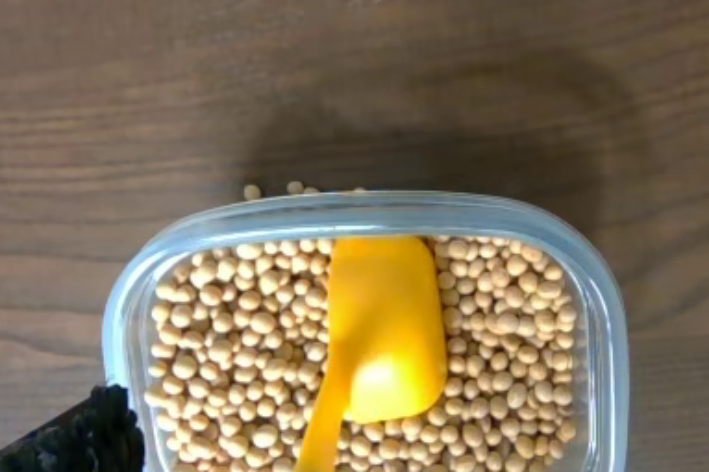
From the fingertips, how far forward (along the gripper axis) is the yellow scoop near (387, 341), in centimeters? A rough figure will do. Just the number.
8

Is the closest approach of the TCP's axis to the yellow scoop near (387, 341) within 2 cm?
No.

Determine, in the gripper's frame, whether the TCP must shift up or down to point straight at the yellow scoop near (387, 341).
down

